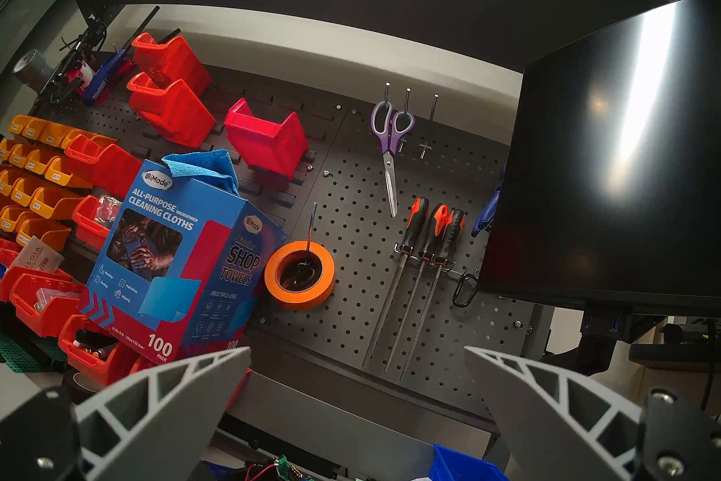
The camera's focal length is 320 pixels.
Which way does the masking tape roll slide in the picture if it's pulled away from the dark monitor, right or left?
a) left
b) right
Answer: a
To touch the dark monitor, would the camera have to travel farther than the masking tape roll is from it?
a) no
b) yes
Answer: a
After rotating the picture a whole turn, is the masking tape roll on the right or left of the dark monitor?
a) left
b) right
Answer: a
